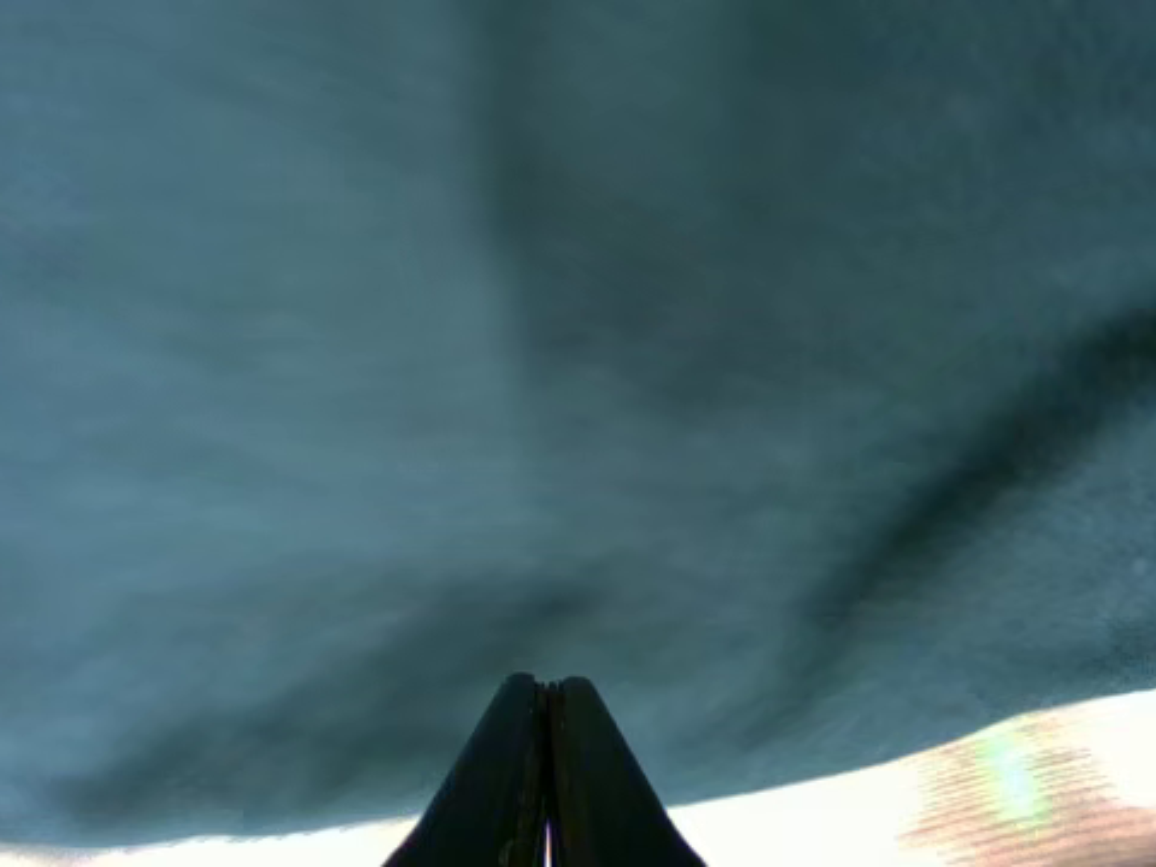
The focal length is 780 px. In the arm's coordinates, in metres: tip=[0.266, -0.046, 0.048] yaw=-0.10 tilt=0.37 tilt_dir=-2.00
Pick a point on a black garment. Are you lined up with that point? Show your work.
Black garment: at (692, 350)
Where the gripper would land: (585, 413)
Offset right in the image ≈ 0.017 m
Offset up in the image ≈ 0.015 m
Image right, in the arm's axes = (cos(yaw), sin(yaw)) = (cos(-0.10), sin(-0.10)) = (0.995, -0.100)
Image up, in the arm's axes = (-sin(yaw), cos(yaw)) = (0.100, 0.995)
Move = offset right · image right + offset up · image up = 0.017 · (0.995, -0.100) + 0.015 · (0.100, 0.995) = (0.018, 0.013) m
New position = tip + move = (0.266, -0.046) + (0.018, 0.013) = (0.284, -0.033) m
Distance to move = √(0.018² + 0.013²) = 0.022 m
Lined up (within 0.02 m)? 0.022 ≥ 0.02, so no
